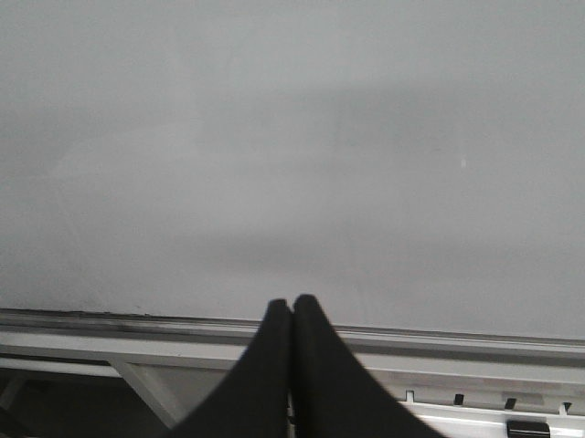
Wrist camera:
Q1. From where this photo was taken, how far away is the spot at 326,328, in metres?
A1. Looks like 0.094 metres.

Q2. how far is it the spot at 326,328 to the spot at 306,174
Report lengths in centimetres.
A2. About 13.8 centimetres, straight-line.

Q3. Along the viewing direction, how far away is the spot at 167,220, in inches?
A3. Approximately 10.5 inches.

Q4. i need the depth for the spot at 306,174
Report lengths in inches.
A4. 8.9 inches.

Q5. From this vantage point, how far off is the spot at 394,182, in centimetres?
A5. Depth: 22.1 centimetres.

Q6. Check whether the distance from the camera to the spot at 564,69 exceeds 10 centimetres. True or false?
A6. true

